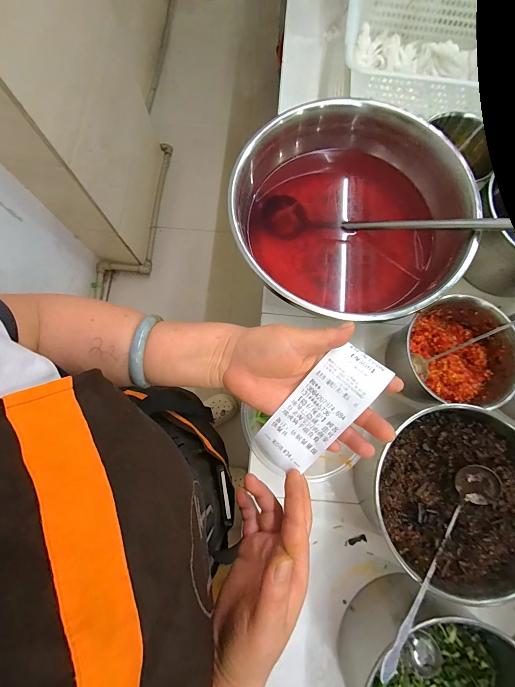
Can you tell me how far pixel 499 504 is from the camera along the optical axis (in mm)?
395

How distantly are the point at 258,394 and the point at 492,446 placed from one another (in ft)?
1.118

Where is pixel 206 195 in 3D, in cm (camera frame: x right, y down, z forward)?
(-24.4, -71.4, 148.2)

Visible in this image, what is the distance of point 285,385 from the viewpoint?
0.281 metres

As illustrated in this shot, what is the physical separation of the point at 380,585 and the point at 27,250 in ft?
3.780

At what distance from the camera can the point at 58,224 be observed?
3.366 feet

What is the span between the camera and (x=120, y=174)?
3.121ft

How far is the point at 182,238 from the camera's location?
1.511 metres

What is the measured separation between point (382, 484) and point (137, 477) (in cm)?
33.4

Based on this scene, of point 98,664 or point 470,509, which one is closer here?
point 98,664

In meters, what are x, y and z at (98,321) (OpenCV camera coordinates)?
(-0.143, -0.020, 0.277)

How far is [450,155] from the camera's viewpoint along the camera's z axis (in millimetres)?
449

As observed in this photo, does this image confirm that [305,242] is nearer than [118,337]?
No

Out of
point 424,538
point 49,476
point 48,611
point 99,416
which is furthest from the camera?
point 424,538

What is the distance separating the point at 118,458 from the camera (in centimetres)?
19.1

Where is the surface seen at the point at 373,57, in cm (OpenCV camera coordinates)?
(24.2, -60.0, 64.5)

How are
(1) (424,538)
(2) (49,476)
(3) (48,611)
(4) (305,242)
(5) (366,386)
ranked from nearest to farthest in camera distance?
(3) (48,611), (2) (49,476), (5) (366,386), (1) (424,538), (4) (305,242)

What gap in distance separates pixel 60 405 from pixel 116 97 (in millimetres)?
1544

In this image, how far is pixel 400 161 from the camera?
498 mm

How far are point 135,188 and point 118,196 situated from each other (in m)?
0.506

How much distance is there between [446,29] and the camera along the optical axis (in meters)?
0.655

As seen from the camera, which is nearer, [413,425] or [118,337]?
[118,337]

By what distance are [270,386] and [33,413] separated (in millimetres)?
173
